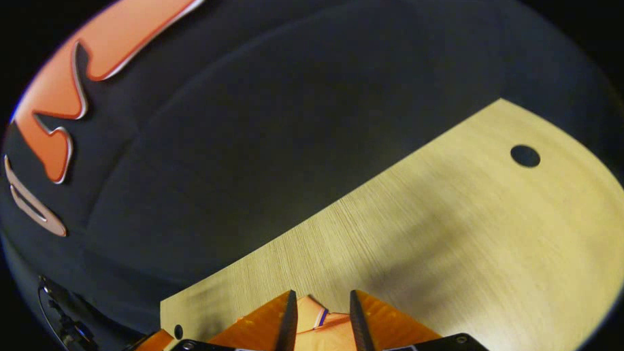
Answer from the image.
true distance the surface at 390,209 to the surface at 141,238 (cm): 42.6
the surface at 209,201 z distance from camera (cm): 28.5
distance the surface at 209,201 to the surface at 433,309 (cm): 33.0
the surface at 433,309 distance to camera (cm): 17.0
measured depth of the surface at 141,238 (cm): 28.5
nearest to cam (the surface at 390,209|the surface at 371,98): surface at 371,98
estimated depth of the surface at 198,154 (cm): 23.6
